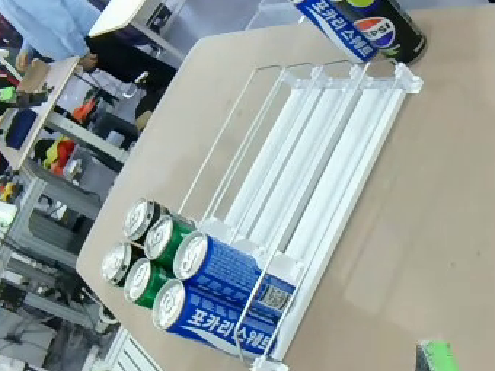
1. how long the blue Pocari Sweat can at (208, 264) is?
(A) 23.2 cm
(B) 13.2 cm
B
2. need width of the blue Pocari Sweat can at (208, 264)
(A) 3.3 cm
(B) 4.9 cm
B
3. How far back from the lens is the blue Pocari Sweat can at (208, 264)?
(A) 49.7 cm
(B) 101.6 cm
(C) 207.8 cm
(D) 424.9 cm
A
